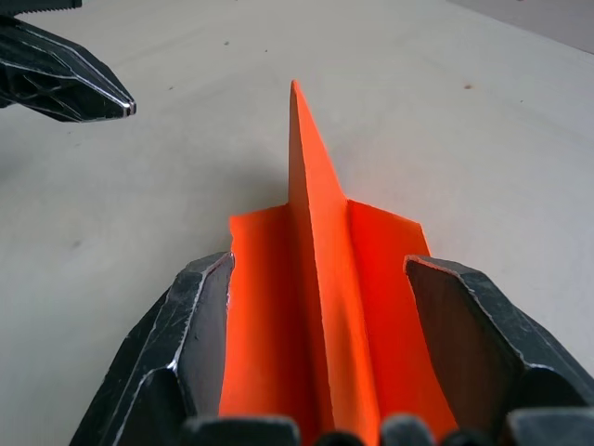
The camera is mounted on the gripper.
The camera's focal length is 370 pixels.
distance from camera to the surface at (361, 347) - 11.6 cm.
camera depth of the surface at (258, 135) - 20.8 cm.
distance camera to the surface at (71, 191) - 20.9 cm.
